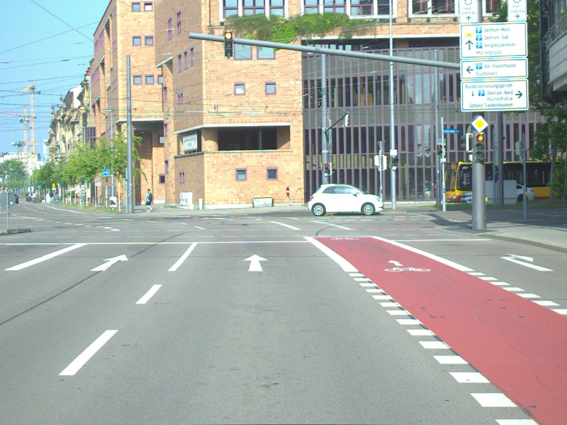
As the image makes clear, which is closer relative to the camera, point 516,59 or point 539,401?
point 539,401

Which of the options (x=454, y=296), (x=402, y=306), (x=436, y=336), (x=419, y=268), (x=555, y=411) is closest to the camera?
(x=555, y=411)

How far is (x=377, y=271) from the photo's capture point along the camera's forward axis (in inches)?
847

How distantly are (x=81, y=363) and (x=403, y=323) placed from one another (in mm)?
4483

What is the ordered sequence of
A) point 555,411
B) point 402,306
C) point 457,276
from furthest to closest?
point 457,276, point 402,306, point 555,411

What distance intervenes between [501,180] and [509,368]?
6247 cm

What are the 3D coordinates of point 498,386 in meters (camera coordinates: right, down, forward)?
(1.66, 1.34, 9.40)

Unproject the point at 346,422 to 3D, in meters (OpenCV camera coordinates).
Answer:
(0.41, 1.38, 8.02)

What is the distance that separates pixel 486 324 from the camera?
1352cm

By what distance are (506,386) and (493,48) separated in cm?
3205

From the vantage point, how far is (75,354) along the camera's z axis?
35.7ft

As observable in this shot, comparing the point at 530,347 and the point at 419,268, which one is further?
the point at 419,268

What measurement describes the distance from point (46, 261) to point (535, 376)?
15330 mm

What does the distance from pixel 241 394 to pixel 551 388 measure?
2402 millimetres

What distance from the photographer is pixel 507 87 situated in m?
40.3

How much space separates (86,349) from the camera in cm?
1126

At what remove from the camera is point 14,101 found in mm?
38122

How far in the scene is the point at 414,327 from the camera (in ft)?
43.6

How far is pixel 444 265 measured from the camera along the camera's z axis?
75.6 feet

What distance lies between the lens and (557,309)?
49.7 ft

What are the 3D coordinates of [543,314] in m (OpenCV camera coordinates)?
(3.12, 1.21, 14.53)

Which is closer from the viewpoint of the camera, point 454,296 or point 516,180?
point 454,296

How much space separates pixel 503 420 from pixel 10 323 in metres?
6.90
